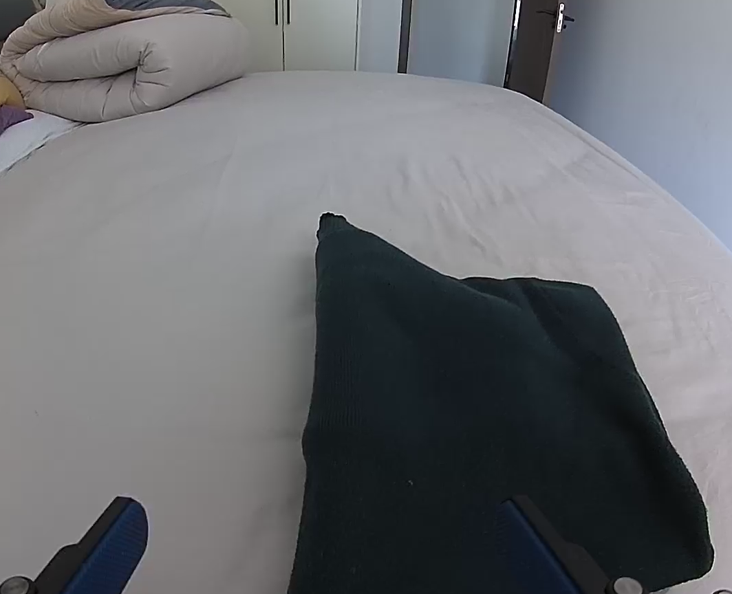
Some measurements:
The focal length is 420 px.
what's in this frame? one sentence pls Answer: A dark garment or cloth lies folded on a bed with a pale sheet, with rolled-up bedding at the far left, a cabinet and a door behind, and two gripper fingers at the bottom edge.
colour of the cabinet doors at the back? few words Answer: white or off-white
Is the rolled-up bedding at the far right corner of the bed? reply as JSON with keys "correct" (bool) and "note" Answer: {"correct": false, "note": "the rolled-up bedding is at the far left of the bed, not the right"}
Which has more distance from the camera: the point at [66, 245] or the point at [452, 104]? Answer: the point at [452, 104]
